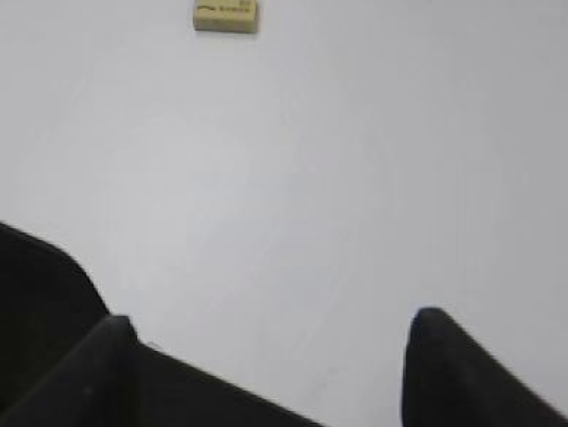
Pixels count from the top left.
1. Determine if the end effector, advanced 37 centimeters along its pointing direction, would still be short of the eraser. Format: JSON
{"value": false}
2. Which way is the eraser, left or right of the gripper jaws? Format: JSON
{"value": "left"}
